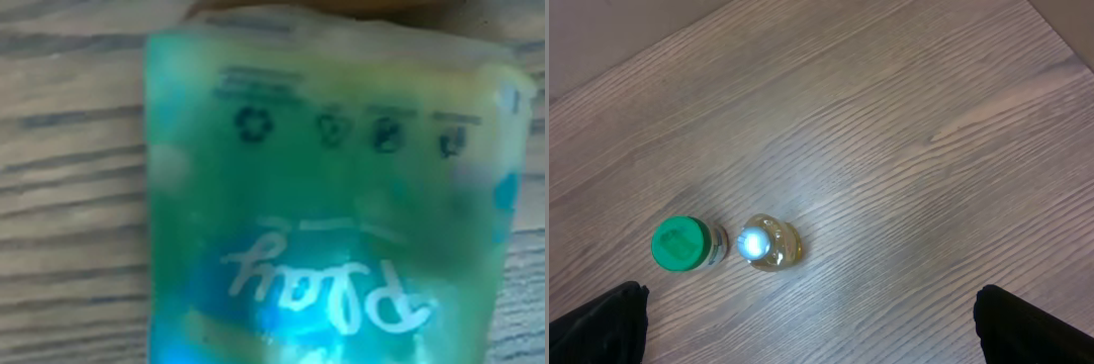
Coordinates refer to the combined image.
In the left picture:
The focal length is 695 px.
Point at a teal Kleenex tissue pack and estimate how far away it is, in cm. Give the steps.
Pixel: (320, 288)
Edges: (149, 231), (500, 287)
Apparent span = √((500 − 149)² + (287 − 231)²) = 355 px
True span ≈ 5.1 cm
Distance = focal length × true span / apparent span = 695 × 5.1 / 355 = 10.0 cm
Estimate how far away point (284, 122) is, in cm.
9.0
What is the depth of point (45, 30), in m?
0.111
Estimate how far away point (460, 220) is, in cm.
9.3
